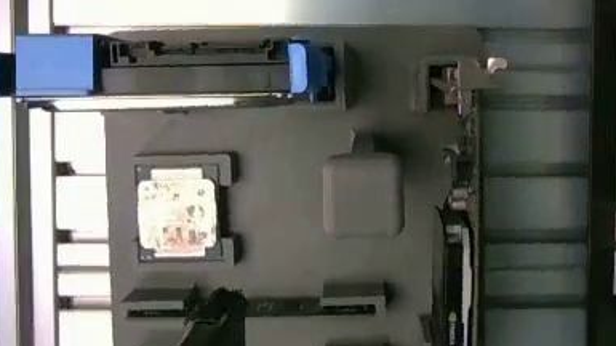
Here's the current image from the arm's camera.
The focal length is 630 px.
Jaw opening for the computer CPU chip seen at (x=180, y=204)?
4.8cm

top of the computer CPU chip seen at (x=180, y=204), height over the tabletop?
2.1cm

